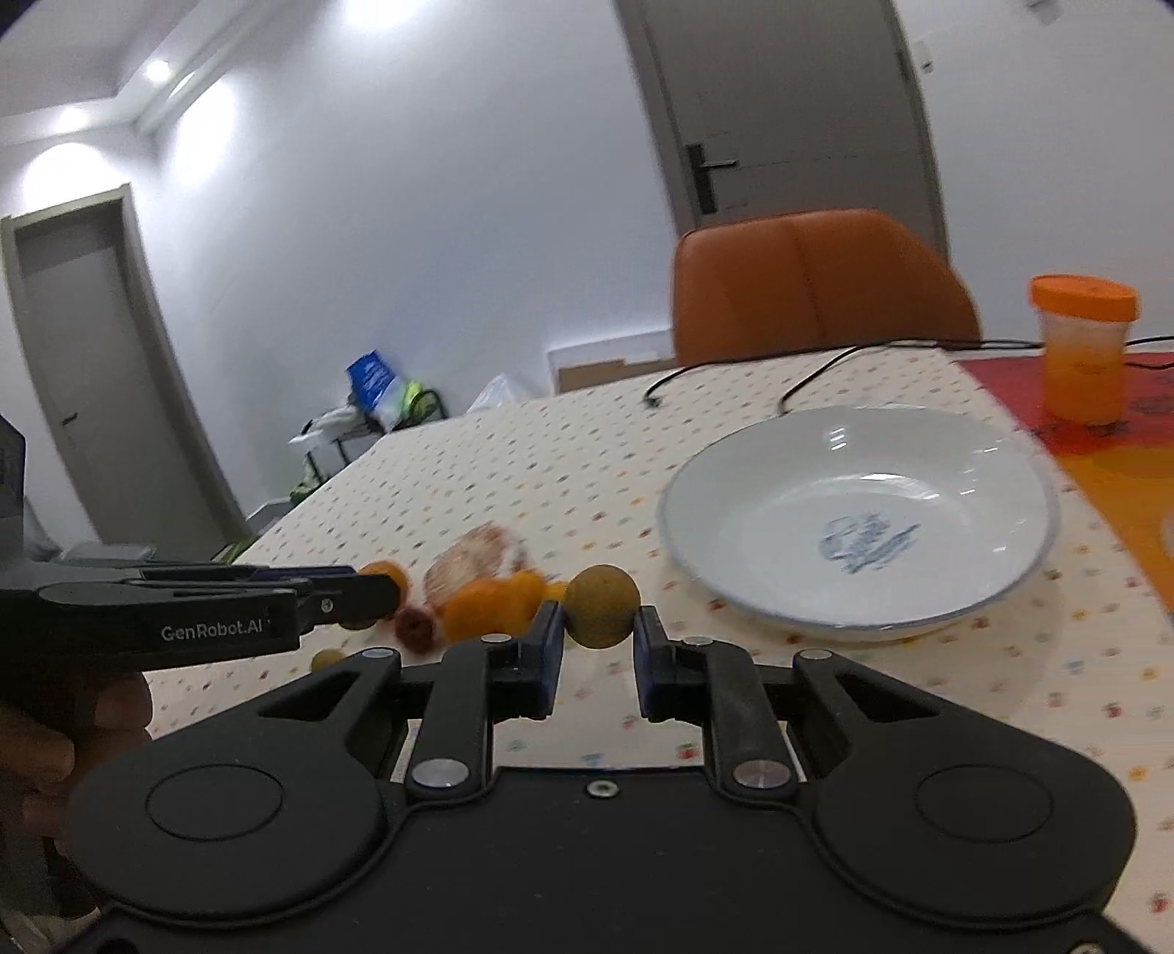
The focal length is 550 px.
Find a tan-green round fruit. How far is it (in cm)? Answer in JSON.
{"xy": [602, 605], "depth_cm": 13.9}
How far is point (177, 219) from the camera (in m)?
1.856
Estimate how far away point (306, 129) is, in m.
1.580
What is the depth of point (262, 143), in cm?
162.8
